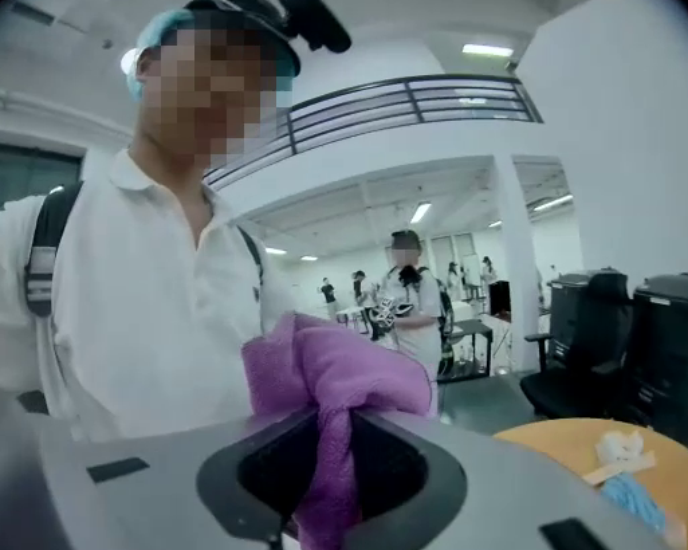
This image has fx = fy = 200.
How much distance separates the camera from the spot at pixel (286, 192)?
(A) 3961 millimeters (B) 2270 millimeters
(B) 2270 millimeters
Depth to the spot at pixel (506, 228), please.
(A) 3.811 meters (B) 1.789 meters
(B) 1.789 meters
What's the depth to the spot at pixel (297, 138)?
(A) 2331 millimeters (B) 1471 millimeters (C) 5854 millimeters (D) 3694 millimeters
(A) 2331 millimeters
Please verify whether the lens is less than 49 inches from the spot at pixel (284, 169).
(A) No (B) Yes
(A) No
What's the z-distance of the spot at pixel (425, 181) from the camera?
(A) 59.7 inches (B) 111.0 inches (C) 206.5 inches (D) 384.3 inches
(B) 111.0 inches
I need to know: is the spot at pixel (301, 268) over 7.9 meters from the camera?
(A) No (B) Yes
(A) No
